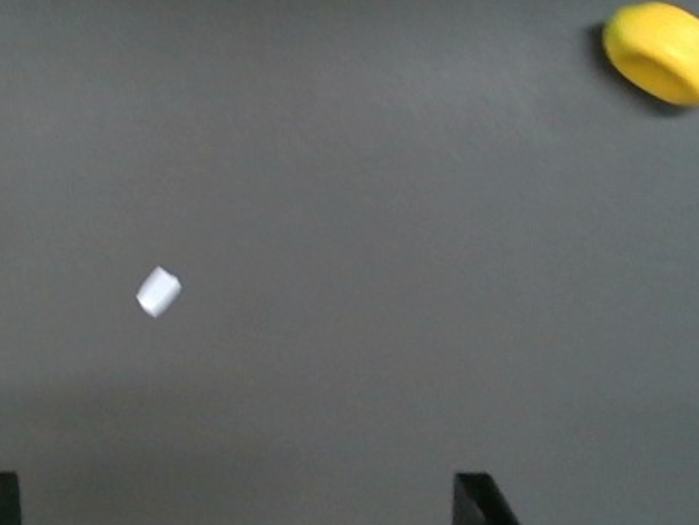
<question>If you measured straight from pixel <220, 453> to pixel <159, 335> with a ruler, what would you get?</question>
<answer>3.8 inches</answer>
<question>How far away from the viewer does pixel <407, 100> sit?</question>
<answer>20.3 inches</answer>
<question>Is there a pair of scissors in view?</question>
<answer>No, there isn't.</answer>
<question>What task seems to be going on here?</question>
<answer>Possibly picking up small objects</answer>
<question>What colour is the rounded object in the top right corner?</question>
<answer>It is mostly yellow, with a slight greenish tint at one end.</answer>
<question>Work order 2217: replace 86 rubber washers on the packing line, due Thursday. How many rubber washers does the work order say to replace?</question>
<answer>The work order says to replace 86 rubber washers.</answer>
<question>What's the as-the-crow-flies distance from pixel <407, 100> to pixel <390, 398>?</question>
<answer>8.3 inches</answer>
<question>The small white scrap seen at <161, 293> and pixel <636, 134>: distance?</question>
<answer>13.8 inches</answer>
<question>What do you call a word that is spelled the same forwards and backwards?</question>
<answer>It is called a palindrome.</answer>
